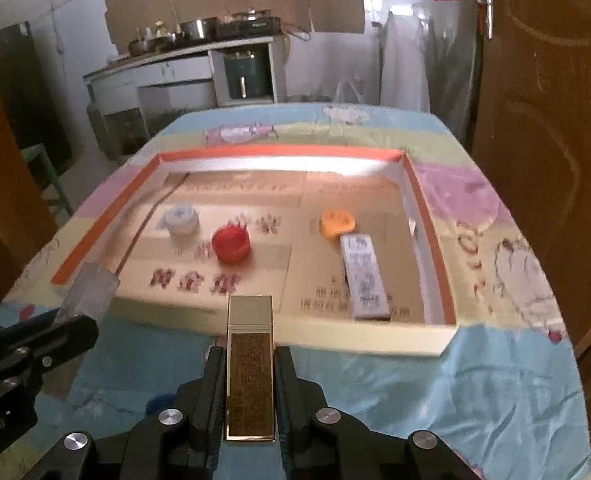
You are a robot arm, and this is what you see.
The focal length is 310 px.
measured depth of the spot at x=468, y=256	25 cm.
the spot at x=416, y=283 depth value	22 cm.
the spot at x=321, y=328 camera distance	17 cm.
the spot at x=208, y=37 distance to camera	143 cm.
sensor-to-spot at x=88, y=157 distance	227 cm.
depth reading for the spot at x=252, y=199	31 cm.
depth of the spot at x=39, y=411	14 cm.
